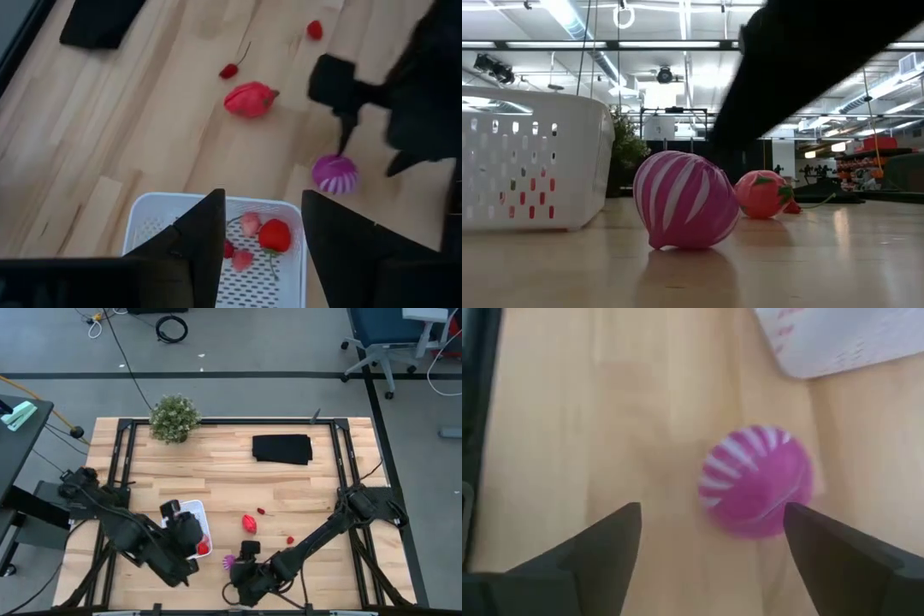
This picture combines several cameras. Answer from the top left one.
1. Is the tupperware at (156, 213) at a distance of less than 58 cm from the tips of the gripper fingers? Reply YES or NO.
YES
